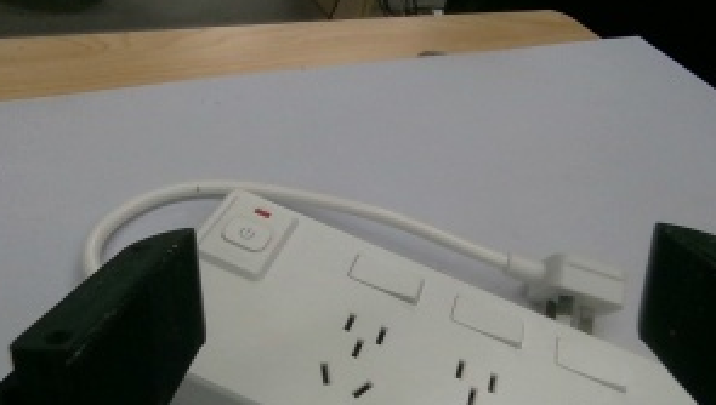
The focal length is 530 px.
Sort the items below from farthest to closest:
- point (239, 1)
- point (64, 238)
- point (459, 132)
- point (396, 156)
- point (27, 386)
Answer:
point (239, 1)
point (459, 132)
point (396, 156)
point (64, 238)
point (27, 386)

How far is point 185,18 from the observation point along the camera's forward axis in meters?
1.633

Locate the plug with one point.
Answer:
(583, 287)

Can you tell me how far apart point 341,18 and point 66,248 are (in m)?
1.605

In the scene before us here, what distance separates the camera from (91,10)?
154.5cm

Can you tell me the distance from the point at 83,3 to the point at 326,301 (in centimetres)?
169.3

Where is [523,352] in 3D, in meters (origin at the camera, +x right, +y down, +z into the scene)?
(0.064, 0.059, 0.202)

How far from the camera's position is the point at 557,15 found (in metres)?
0.598

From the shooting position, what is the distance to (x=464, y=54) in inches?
16.96

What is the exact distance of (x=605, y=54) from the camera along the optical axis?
1.632 feet

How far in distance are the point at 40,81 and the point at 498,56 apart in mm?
336

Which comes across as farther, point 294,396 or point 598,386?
point 598,386

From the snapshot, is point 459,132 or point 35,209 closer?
point 35,209

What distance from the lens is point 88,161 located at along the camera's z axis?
257 mm

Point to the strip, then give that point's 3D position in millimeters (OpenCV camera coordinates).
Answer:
(435, 377), at (28, 63, 186)

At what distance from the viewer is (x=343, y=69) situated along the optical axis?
37.1 cm

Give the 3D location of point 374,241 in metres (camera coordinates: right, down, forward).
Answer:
(0.009, 0.019, 0.263)

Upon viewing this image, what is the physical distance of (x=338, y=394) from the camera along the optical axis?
0.174 m

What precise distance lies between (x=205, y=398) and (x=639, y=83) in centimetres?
45.9
